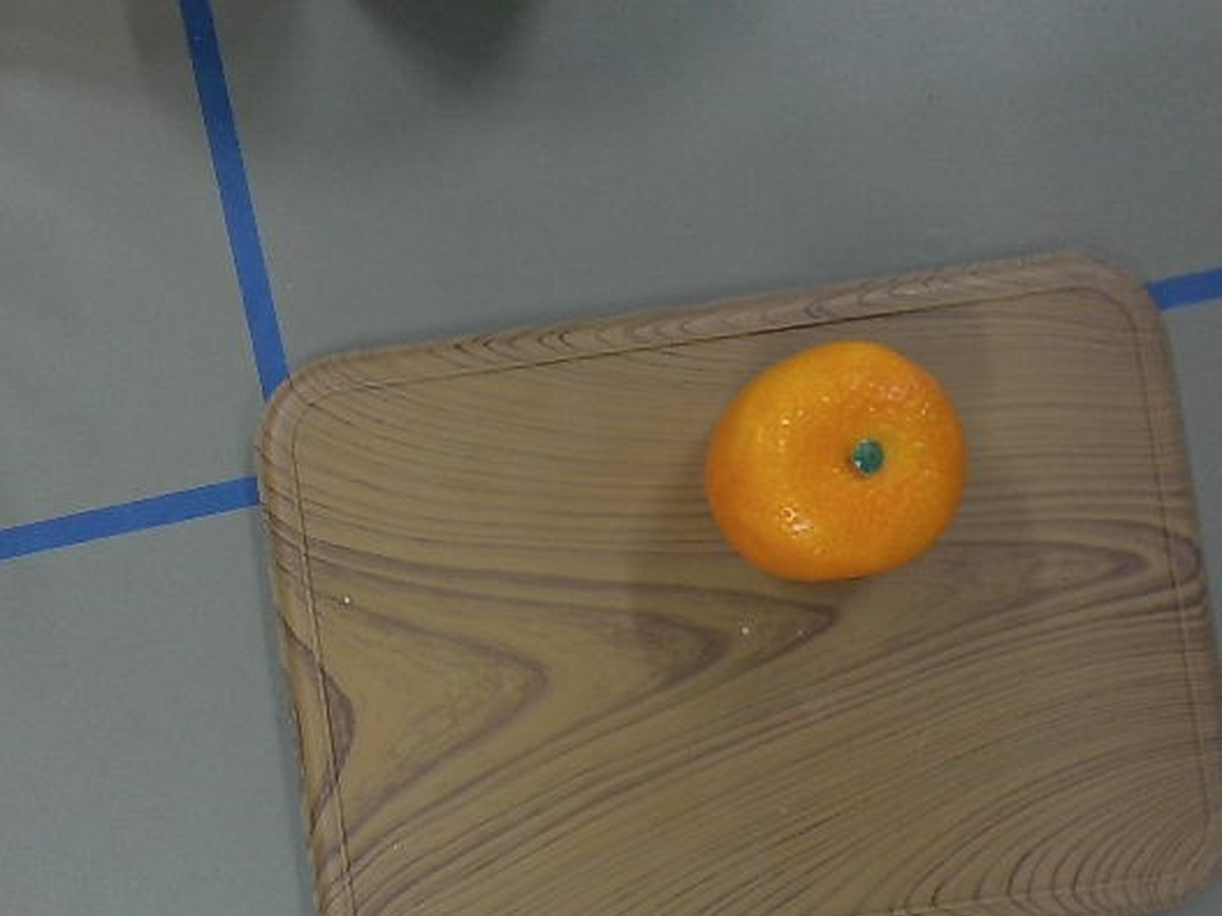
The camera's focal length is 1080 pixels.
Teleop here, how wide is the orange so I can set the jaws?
Best guess: 7.3 centimeters.

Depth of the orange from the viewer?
Around 30.6 centimeters.

